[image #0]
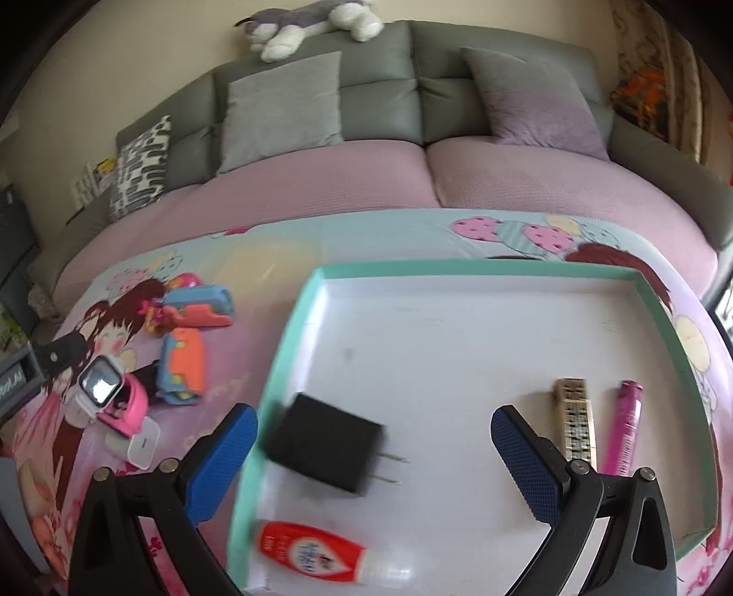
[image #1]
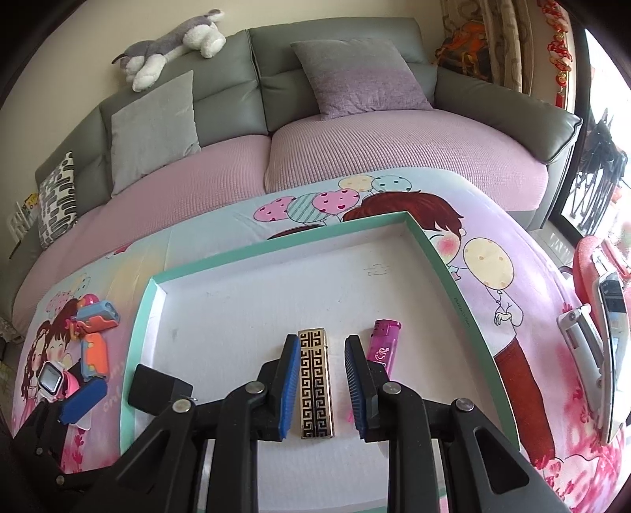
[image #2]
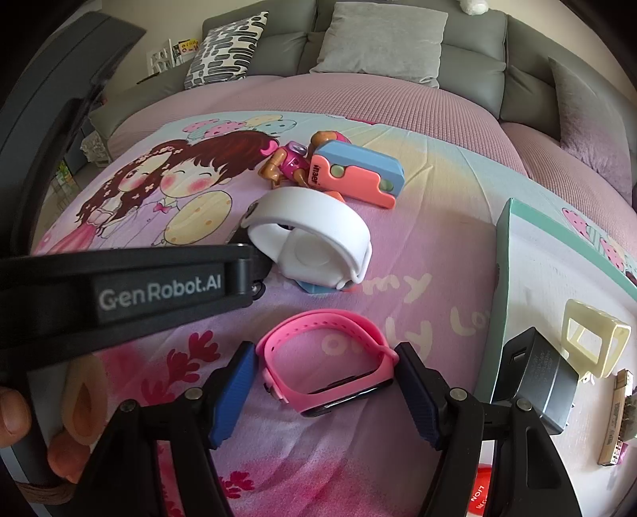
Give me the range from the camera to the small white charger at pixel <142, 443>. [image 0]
16.0 centimeters

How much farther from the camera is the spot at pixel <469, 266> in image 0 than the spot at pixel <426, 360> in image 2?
8.3 centimeters

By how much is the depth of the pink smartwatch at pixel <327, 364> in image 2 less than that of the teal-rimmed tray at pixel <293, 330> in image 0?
6.2 centimeters

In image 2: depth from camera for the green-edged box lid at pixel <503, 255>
12.7 centimeters

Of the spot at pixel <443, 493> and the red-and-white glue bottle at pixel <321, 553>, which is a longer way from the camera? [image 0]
the spot at pixel <443, 493>

